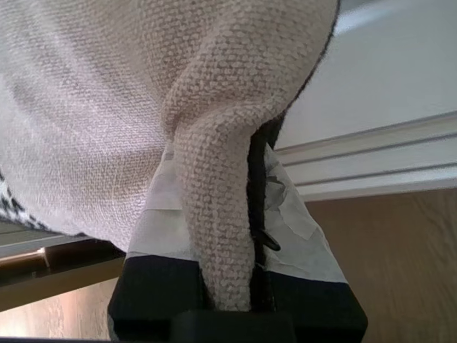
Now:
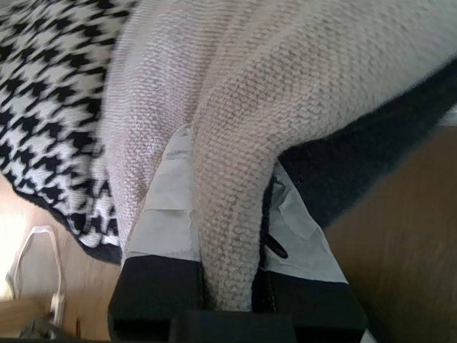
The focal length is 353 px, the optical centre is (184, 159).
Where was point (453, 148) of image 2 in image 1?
[416, 211]
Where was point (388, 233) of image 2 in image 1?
[381, 324]
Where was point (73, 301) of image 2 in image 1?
out of view
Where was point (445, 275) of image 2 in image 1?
out of view
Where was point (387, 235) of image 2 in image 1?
[380, 327]
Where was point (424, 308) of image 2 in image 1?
out of view
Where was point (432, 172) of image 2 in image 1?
[404, 243]
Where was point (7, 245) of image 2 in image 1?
out of view
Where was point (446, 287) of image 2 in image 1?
out of view
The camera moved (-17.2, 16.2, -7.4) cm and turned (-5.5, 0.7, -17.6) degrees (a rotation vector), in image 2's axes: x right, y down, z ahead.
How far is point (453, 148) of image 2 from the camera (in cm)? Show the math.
Match in image 1: (416, 211)
Lens distortion: small
Corrected for the turn = (416, 211) rotated by (5.5, -0.7, 17.6) degrees = (385, 242)
Parallax in y = 242 - 148 = 94 px
Pixels from centre = 242 - 159 = 83 px
Depth = (focal length * move down - pixels from centre * move ahead) / parallax = (353 * 16.2 - 83 * (-7.4)) / 94 = (5718.6 - (-614.2)) / 94 = 6332.8 / 94 = 67.4 cm
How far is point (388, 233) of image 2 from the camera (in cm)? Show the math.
Match in image 1: (381, 324)
Lens distortion: small
Corrected for the turn = (381, 324) rotated by (5.5, -0.7, 17.6) degrees = (316, 332)
Parallax in y = 332 - 233 = 99 px
Pixels from centre = 332 - 159 = 173 px
Depth = (focal length * move down - pixels from centre * move ahead) / parallax = (353 * 16.2 - 173 * (-7.4)) / 99 = (5718.6 - (-1280.2)) / 99 = 6998.8 / 99 = 70.7 cm
